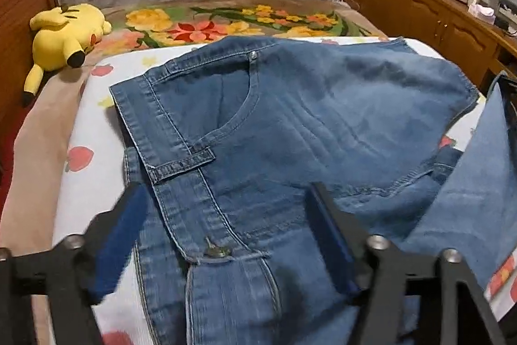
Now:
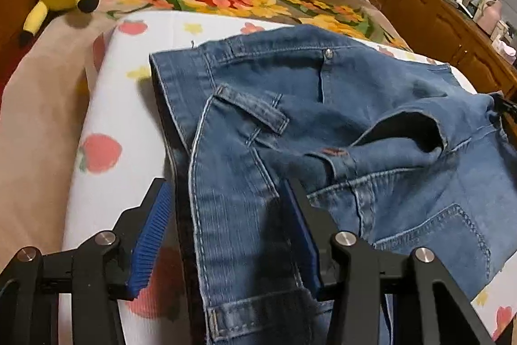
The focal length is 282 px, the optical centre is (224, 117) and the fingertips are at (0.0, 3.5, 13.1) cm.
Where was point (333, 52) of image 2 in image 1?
[258, 53]
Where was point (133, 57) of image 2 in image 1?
[102, 92]
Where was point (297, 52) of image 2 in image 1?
[223, 60]
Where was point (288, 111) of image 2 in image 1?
[218, 109]
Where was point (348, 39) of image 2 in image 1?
[274, 39]
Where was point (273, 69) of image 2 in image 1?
[205, 78]
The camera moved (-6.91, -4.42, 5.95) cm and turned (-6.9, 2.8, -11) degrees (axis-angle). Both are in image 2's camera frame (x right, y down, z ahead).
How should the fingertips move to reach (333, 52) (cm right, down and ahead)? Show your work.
Match in image 1: (258, 53)
Lens distortion: too large to triangulate
Depth ≈ 26.4 cm
Right of the camera ≈ 11.1 cm
Down from the camera ≈ -6.5 cm
From the fingertips = (right, down, depth) - fingertips = (11.1, -6.5, 26.4) - (0.0, 3.5, 13.1) = (11.1, -10.0, 13.3) cm
Would closing now pinch that exact spot? no
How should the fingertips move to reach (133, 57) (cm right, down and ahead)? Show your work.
Match in image 1: (102, 92)
Lens distortion: too large to triangulate
Depth ≈ 25.8 cm
Right of the camera ≈ -8.8 cm
Down from the camera ≈ -5.8 cm
From the fingertips = (right, down, depth) - fingertips = (-8.8, -5.8, 25.8) - (0.0, 3.5, 13.1) = (-8.8, -9.3, 12.7) cm
Would closing now pinch that exact spot? no
